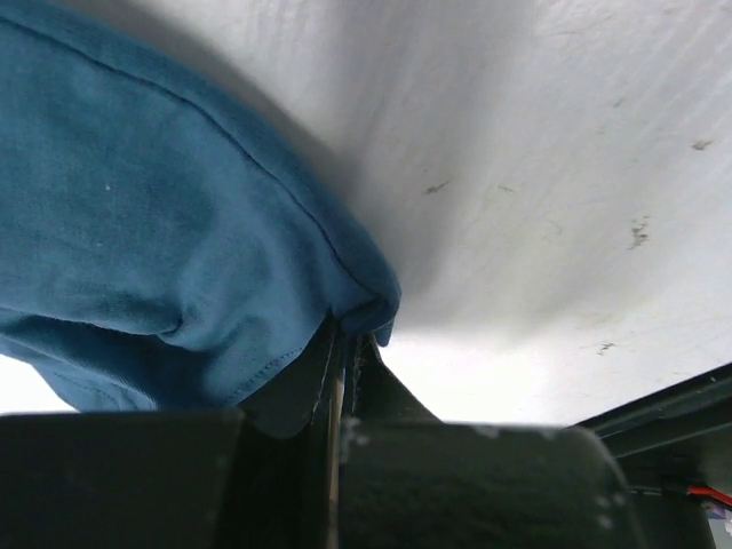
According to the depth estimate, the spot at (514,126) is 3.3 in from the camera.
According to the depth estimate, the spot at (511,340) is 5.7 in from the camera.
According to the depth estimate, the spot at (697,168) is 3.4 in from the camera.
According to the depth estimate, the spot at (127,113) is 3.6 in from the camera.
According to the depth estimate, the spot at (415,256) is 4.7 in from the camera.
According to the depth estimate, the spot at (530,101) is 3.2 in from the camera.
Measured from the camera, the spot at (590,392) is 6.6 in away.
